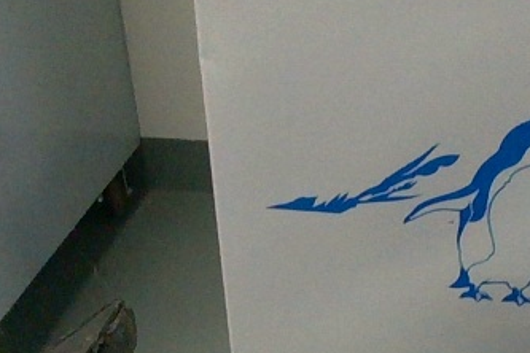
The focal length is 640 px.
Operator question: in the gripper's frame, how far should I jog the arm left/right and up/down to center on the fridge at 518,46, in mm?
Right 87 mm, then down 26 mm
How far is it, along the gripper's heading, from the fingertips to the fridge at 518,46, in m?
Roughly 0.237 m
